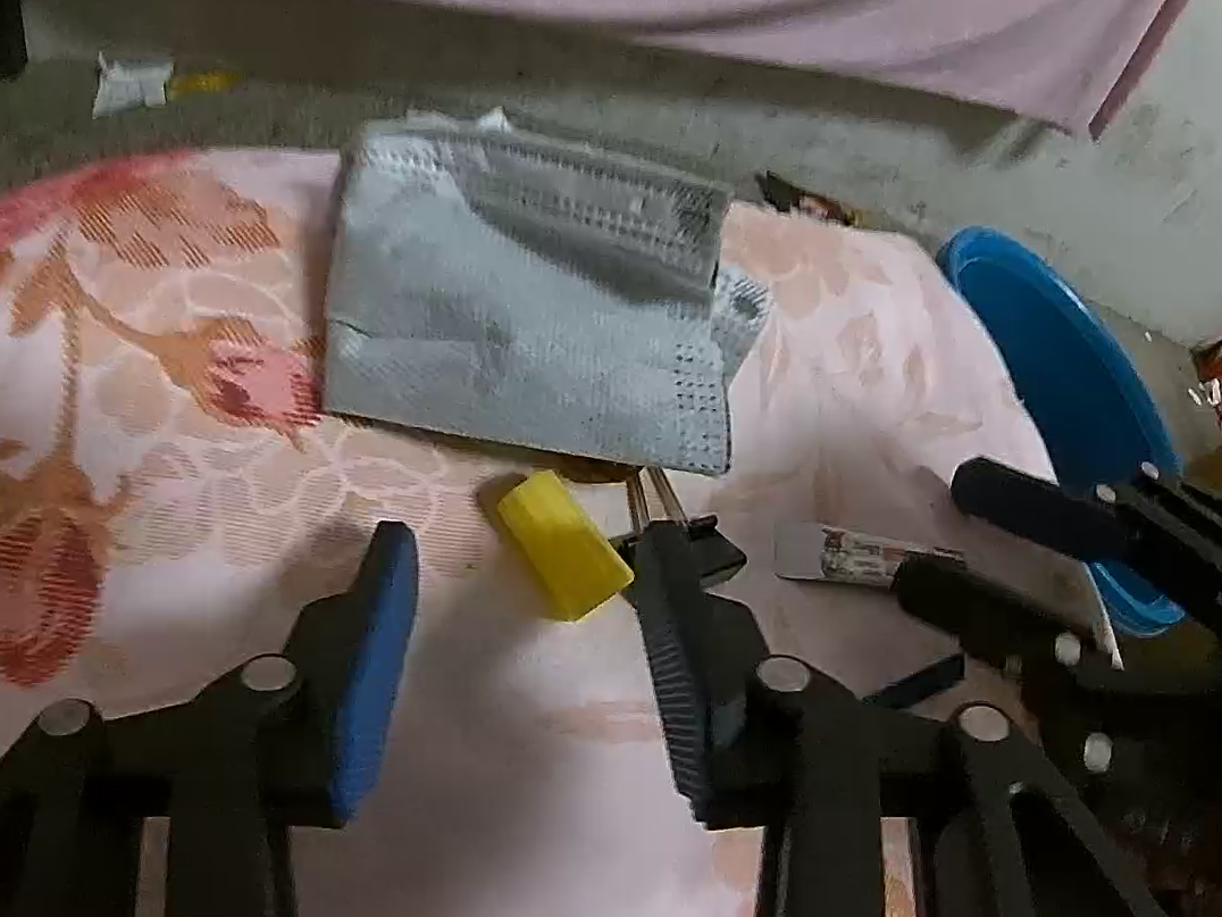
To tow the floral pink cloth located at x=39, y=458 toward the nearer side edge of the picture, do you pull it right? no
Which way should the floral pink cloth located at x=39, y=458 be pushed to move it toward the nearest side edge of the photo, right or left? left
